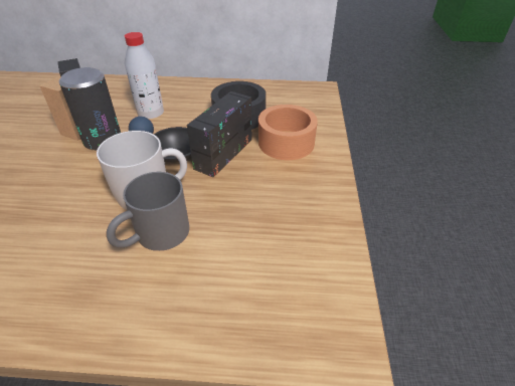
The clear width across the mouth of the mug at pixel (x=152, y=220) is 6.6 centimeters.
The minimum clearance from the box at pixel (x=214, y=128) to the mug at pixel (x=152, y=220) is 8.8 centimeters.
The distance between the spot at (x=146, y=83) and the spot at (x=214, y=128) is 21.4 centimeters.
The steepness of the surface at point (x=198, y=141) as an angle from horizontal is 90 degrees.
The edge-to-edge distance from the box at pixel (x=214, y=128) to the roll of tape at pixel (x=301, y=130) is 1.2 centimeters.
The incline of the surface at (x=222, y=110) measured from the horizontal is 0 degrees.
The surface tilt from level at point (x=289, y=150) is 90 degrees.
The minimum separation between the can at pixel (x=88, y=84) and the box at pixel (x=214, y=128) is 15.5 centimeters.
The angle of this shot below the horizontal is 43 degrees.
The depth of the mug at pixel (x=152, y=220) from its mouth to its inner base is 7.0 centimeters.
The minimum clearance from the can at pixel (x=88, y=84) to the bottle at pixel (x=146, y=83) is 5.8 centimeters.
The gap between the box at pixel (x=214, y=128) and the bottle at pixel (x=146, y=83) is 15.7 centimeters.
